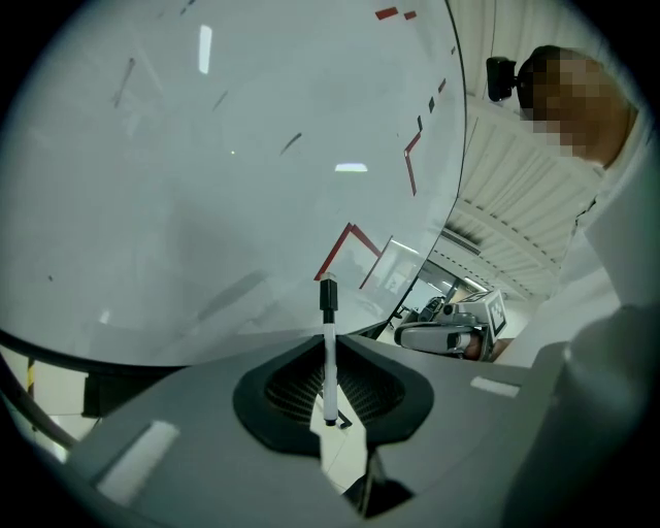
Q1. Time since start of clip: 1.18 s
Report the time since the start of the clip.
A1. 1.18 s

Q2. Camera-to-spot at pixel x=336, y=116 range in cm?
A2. 10 cm

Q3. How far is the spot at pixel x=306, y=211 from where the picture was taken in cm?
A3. 13 cm

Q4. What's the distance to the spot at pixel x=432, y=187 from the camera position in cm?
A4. 34 cm

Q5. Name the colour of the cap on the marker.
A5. Black

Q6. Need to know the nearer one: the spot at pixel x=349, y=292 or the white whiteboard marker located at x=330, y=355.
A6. the white whiteboard marker located at x=330, y=355

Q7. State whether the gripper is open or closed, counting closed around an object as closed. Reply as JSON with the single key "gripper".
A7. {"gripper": "closed"}

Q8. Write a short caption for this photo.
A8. Gripper holding a marker by a whiteboard

